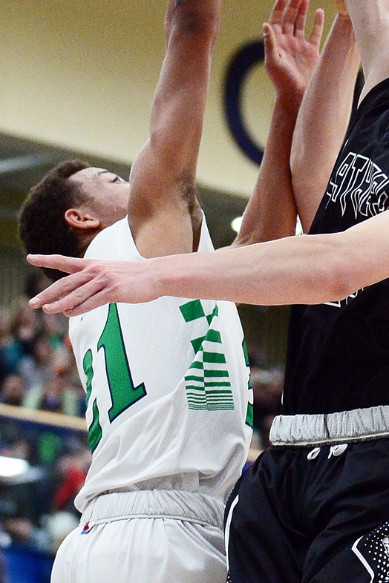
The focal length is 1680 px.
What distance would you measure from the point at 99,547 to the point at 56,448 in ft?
27.7

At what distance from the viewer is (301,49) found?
4635 millimetres

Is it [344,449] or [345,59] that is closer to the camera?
[344,449]

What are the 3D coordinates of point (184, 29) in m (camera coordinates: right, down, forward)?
(-0.02, -0.66, 4.32)

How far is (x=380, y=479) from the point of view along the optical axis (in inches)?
142

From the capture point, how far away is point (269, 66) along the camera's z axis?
180 inches

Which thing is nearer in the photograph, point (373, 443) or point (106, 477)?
point (373, 443)

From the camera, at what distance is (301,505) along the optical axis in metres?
3.69

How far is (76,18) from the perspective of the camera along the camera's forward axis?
51.6 feet

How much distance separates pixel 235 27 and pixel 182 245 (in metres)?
12.4

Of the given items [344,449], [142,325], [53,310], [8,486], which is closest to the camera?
[53,310]

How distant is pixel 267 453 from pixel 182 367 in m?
0.49

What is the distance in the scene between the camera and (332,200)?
3904mm

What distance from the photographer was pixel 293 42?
4617 mm

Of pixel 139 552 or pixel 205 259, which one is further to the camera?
pixel 139 552

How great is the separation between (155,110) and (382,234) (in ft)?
3.48

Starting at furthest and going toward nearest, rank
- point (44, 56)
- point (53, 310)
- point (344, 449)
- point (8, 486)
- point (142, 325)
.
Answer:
point (44, 56), point (8, 486), point (142, 325), point (344, 449), point (53, 310)

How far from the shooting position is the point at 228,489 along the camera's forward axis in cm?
432

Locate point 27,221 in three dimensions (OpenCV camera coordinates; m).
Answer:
(-0.48, -0.20, 4.90)

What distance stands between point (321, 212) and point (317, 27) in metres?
0.93

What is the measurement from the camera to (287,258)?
132 inches

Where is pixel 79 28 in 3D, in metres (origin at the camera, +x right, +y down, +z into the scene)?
(-1.05, -2.41, 15.71)

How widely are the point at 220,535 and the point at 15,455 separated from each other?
27.0 feet
